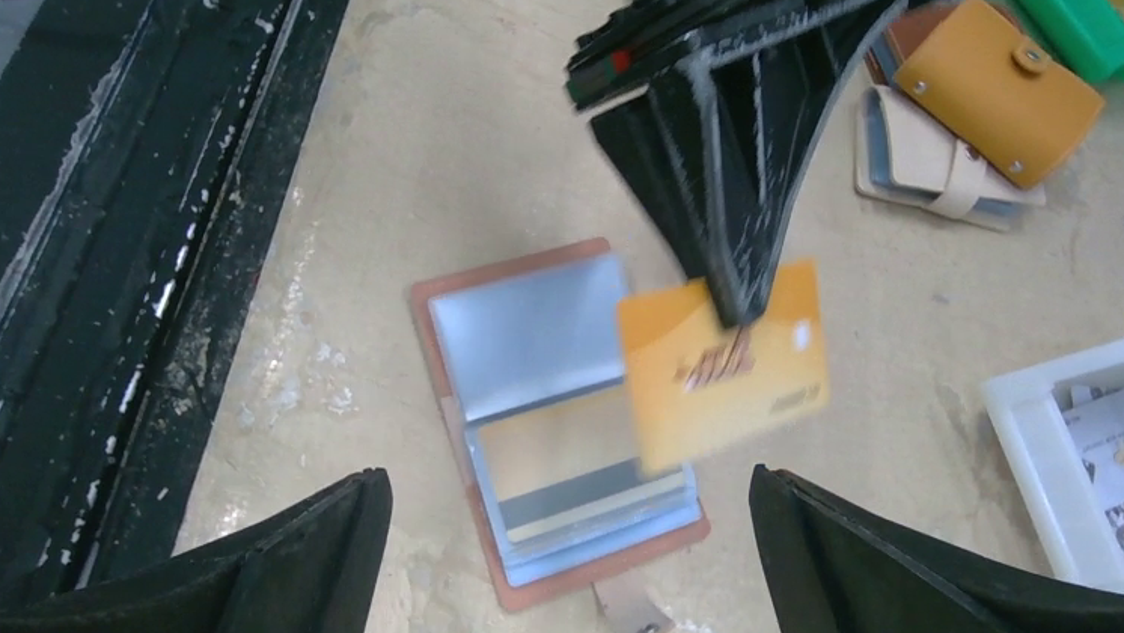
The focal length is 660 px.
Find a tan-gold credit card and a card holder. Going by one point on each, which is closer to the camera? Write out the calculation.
Tan-gold credit card: at (720, 385), depth ≈ 21.1 cm
Card holder: at (983, 79), depth ≈ 37.4 cm
Comparison: 21.1 < 37.4
Closer: tan-gold credit card
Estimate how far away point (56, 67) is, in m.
0.329
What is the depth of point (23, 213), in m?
0.302
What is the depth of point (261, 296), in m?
0.317
